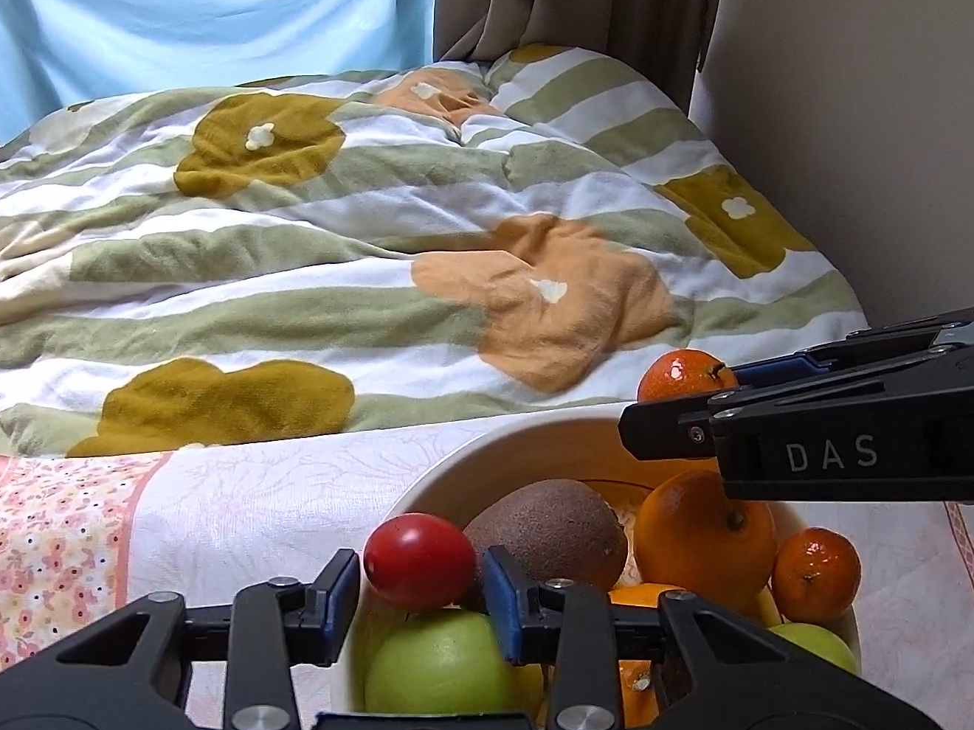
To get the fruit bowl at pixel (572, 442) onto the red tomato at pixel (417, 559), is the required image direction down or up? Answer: down
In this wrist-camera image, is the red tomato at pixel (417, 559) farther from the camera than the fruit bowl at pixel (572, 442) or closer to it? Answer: closer
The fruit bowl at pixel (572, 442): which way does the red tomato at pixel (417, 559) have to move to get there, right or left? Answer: right
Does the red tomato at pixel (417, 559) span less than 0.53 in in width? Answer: no
